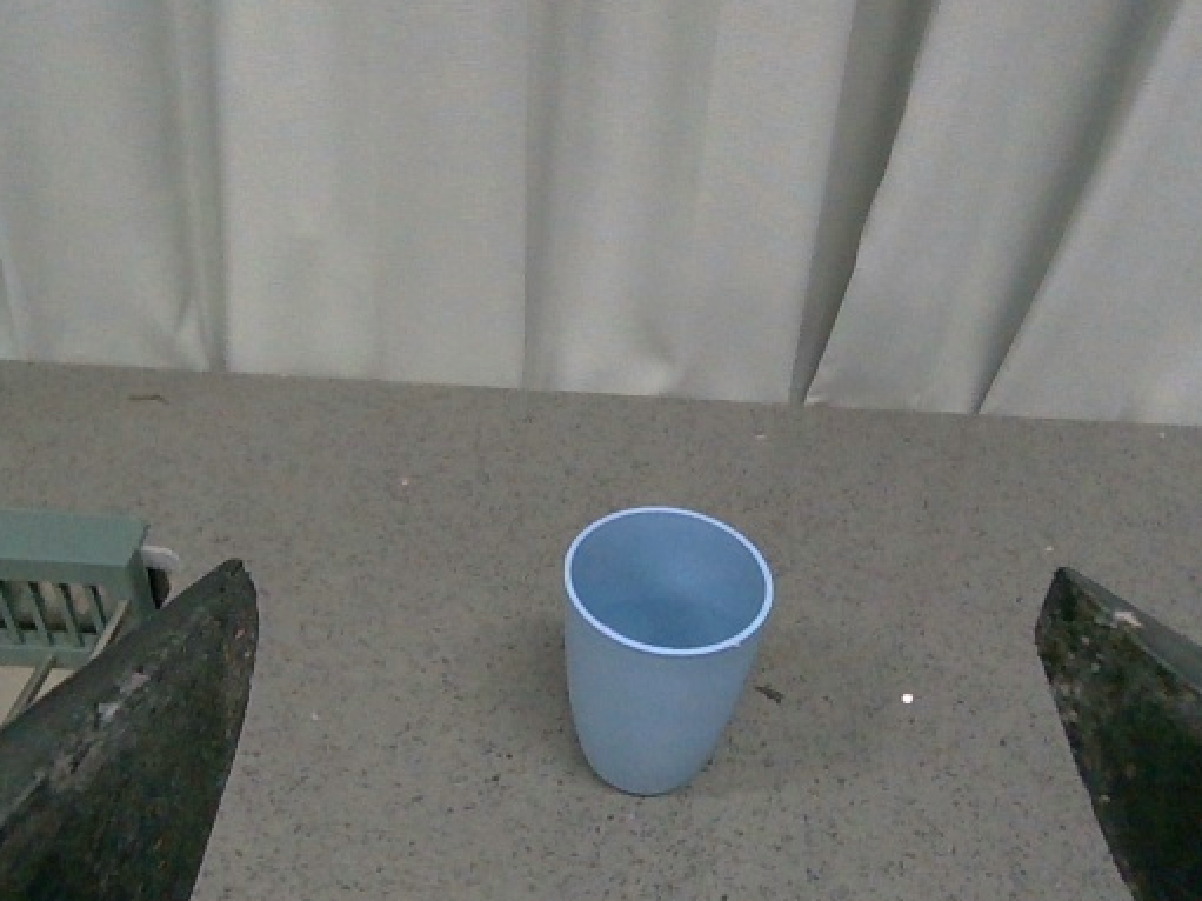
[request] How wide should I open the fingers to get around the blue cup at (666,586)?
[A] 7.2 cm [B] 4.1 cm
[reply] [A] 7.2 cm
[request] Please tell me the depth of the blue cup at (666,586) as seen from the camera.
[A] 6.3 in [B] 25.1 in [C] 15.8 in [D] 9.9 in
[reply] [C] 15.8 in
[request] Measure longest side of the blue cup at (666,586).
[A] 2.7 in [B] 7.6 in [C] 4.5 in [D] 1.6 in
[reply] [C] 4.5 in
